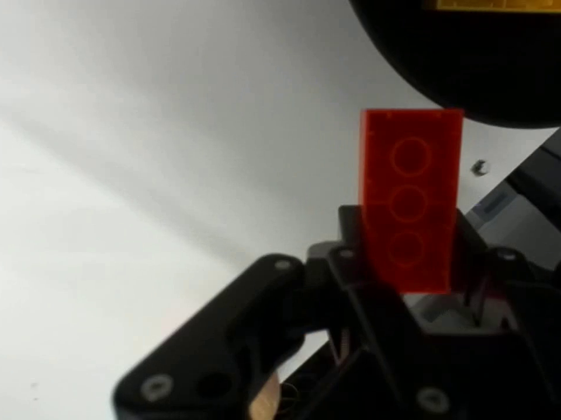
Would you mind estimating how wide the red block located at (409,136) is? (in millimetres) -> Around 33 millimetres across.
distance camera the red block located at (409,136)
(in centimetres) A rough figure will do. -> That's 14 centimetres.
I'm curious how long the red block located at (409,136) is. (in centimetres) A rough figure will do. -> About 6 centimetres, I think.
